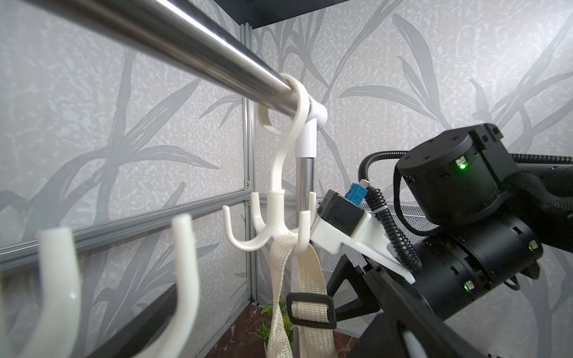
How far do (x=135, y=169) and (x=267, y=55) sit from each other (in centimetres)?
55.6

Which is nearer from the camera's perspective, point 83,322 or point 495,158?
point 495,158

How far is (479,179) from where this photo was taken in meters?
0.154

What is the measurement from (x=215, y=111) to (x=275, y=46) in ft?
1.025

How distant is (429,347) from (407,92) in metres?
0.646

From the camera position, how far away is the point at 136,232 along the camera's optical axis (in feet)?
1.243

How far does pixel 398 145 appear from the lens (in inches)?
23.04

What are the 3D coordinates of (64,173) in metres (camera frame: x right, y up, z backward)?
(-0.350, 0.007, -0.317)

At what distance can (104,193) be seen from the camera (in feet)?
1.203

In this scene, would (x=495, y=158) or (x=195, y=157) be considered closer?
(x=495, y=158)

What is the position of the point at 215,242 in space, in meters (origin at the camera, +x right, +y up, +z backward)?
(-0.221, -0.191, -0.636)

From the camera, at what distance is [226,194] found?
0.640m

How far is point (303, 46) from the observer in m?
0.667

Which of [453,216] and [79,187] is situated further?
[79,187]

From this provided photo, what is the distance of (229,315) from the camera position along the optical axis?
0.685 metres

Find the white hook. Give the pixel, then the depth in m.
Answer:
[272,217], 0.161 m

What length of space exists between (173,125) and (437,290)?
0.555 m

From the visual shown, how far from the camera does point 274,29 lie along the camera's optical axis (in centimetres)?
69.9
